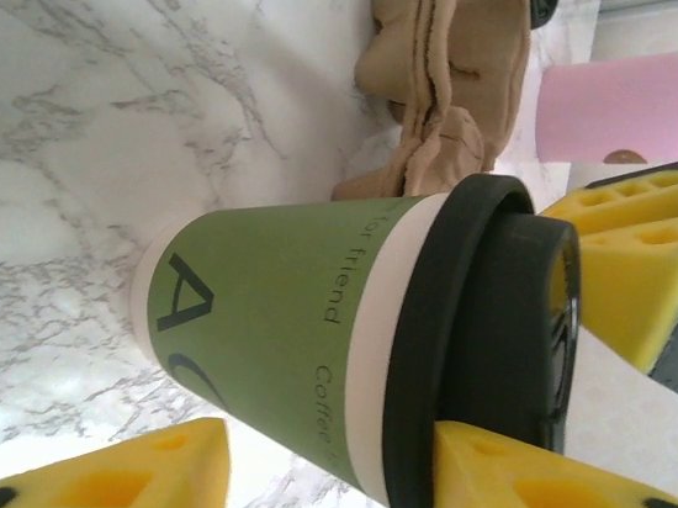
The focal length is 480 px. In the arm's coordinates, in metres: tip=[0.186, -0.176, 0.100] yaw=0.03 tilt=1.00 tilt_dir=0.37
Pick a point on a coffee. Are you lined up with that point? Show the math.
Coffee: at (277, 321)
Going straight down, the gripper lands at: (329, 444)
Error right in the image ≈ 0.009 m (as if seen from straight overhead; perspective puts the point's pixel left of the landing spot)
Error up in the image ≈ 0.020 m
Image right, in the arm's axes = (cos(yaw), sin(yaw)) = (cos(0.03), sin(0.03)) = (1.000, 0.030)
Image up, in the arm's axes = (-sin(yaw), cos(yaw)) = (-0.030, 1.000)
Move = error right × image right + error up × image up = 0.009 × (1.000, 0.030) + 0.020 × (-0.030, 1.000) = (0.008, 0.020) m
New position = tip + move = (0.186, -0.176) + (0.008, 0.020) = (0.194, -0.156) m
Distance to move = √(0.008² + 0.020²) = 0.022 m
Lined up (within 0.02 m)? 0.022 ≥ 0.02, so no
